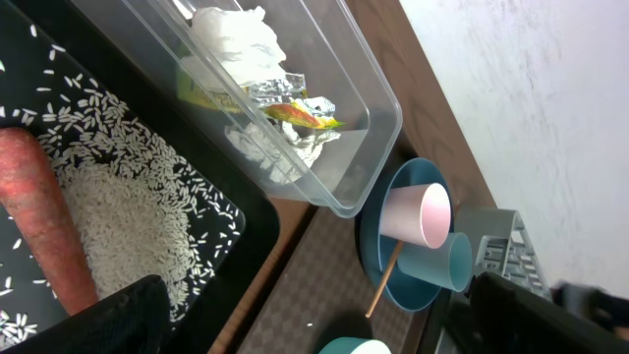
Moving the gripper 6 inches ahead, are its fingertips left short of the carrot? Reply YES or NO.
NO

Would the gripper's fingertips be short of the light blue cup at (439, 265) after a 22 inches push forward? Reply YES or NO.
NO

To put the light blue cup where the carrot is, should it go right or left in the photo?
left

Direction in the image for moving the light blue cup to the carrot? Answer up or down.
up

